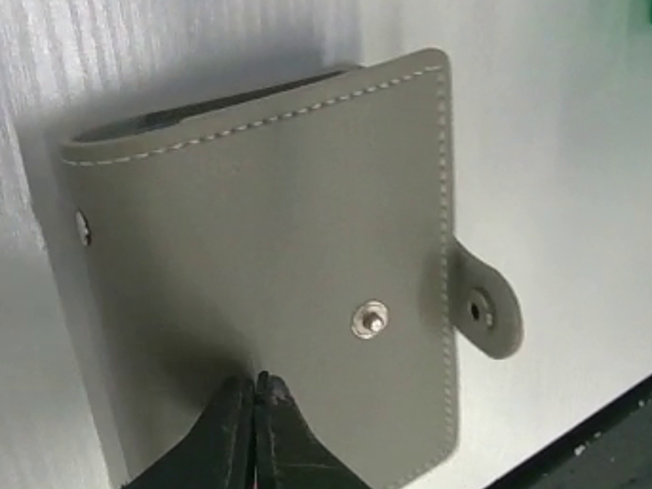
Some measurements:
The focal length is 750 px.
The fingertips would draw even with the grey cover at [249, 217] after a forward move of 0.019 m.
